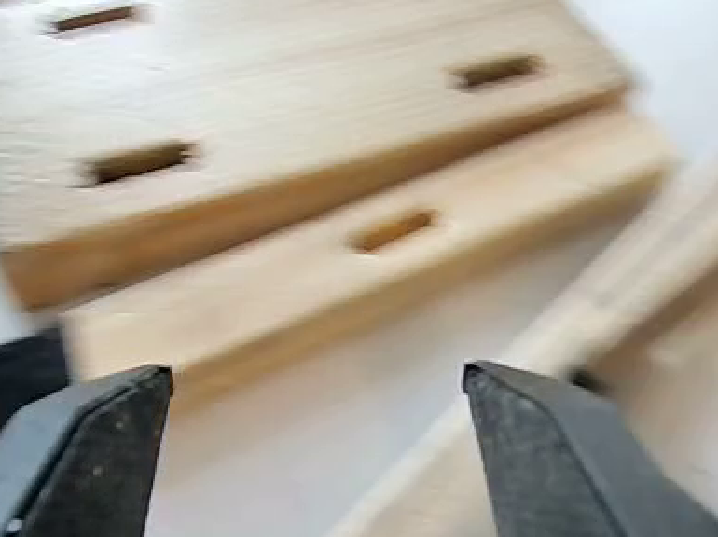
camera range to the point at (x=323, y=235)	0.168 m.
the point at (x=297, y=247) depth estimate	0.164 m.
the point at (x=403, y=217) depth value	0.175 m.
